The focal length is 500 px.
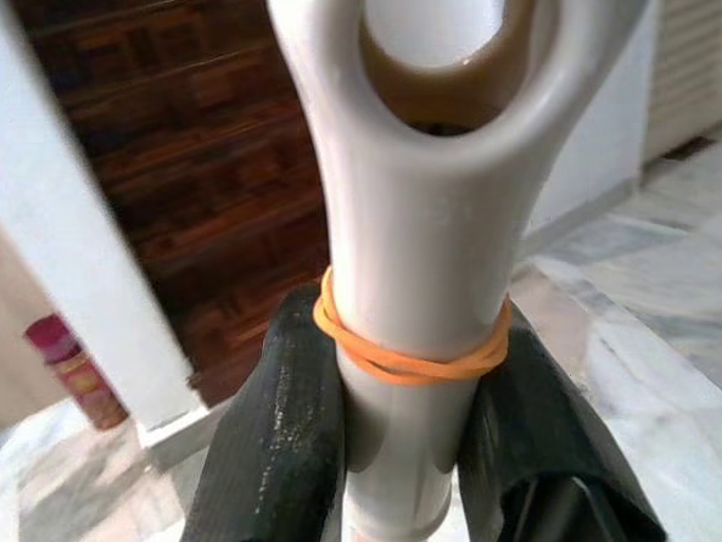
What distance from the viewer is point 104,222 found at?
2.758 ft

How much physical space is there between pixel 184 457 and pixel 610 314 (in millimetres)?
1023

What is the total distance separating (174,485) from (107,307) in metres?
0.413

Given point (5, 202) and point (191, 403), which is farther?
point (191, 403)

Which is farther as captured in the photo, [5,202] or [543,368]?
[5,202]

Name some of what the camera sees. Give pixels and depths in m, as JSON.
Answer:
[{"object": "broom handle", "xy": [410, 292], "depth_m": 0.057}]

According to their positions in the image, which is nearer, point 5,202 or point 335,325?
point 335,325

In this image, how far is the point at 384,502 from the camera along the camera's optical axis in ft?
0.282

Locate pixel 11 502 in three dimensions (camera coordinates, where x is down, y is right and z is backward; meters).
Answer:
(0.507, -0.765, -1.078)

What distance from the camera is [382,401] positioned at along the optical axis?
66 millimetres

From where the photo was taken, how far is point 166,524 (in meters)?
0.952

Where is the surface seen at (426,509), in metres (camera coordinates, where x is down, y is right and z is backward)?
(0.043, 0.012, -0.089)

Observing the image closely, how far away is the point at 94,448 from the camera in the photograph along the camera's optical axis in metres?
1.160

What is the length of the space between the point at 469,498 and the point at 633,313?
1259 millimetres

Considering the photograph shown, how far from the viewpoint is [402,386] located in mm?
64

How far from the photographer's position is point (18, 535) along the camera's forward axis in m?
1.003

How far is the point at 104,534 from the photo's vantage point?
3.158ft
